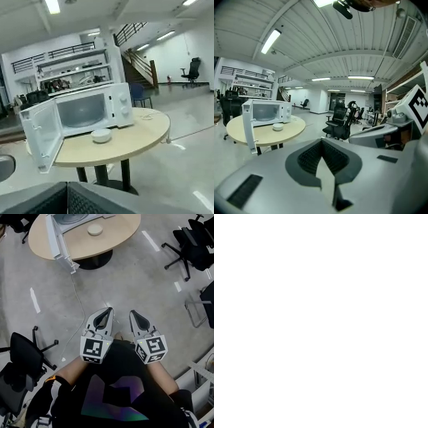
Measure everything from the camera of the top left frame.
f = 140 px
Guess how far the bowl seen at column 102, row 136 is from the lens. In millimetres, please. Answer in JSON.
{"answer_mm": 679}
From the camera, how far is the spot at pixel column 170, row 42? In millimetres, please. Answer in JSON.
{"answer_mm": 5261}
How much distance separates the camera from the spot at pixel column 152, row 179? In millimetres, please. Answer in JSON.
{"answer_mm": 1435}
